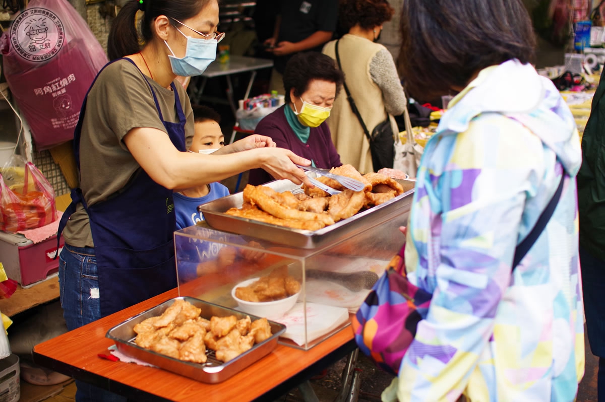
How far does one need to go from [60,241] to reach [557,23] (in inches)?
234

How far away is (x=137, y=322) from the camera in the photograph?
6.39 ft

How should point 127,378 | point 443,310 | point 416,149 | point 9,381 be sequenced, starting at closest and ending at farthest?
point 443,310
point 127,378
point 9,381
point 416,149

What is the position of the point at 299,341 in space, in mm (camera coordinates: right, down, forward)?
(-11, 460, 1893)

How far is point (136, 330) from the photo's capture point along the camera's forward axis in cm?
190

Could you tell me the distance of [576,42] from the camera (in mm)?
6621

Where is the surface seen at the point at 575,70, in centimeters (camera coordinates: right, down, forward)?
(300, -144, 636)

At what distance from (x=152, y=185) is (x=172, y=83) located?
484 mm

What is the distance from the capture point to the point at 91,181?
222cm

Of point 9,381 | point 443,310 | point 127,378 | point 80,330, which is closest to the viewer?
point 443,310

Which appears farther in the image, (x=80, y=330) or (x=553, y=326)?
(x=80, y=330)

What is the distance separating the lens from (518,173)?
49.8 inches

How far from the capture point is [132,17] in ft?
7.98

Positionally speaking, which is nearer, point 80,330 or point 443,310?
point 443,310

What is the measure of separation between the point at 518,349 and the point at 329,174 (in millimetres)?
1086

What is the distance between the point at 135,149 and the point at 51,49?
1882 mm

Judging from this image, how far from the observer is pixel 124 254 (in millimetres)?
2312

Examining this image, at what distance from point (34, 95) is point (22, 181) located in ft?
1.79

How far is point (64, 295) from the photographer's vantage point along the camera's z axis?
7.86ft

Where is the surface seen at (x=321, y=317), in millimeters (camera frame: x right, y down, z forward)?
(66, 396, 1968)

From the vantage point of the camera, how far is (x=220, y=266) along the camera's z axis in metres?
2.07

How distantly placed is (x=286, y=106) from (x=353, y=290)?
1.94 meters
